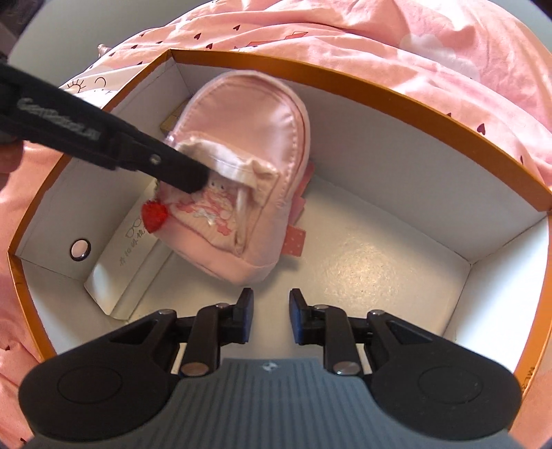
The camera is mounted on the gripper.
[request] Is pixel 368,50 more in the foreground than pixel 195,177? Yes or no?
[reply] no
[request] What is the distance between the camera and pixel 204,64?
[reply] 16.4 cm
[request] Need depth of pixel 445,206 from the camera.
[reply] 14.4 cm
